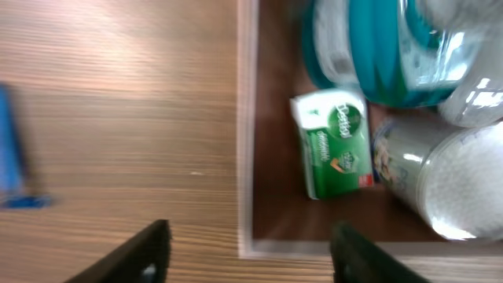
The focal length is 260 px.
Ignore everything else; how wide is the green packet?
55mm

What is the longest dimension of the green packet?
88mm

